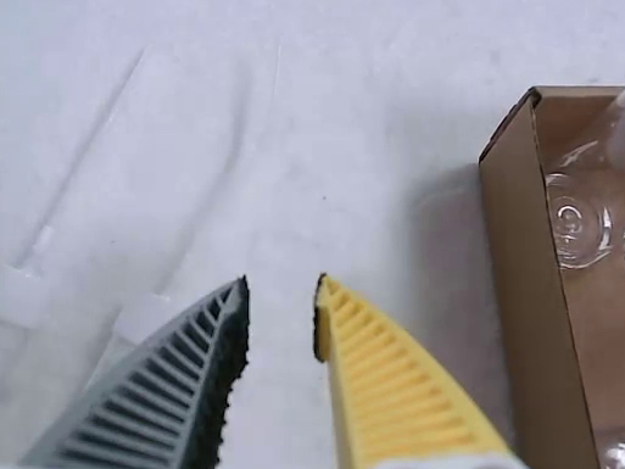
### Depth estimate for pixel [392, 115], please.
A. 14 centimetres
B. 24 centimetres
B

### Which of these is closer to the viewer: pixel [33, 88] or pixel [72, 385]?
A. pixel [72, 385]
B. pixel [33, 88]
A

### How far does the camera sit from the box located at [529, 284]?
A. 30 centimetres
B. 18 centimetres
B

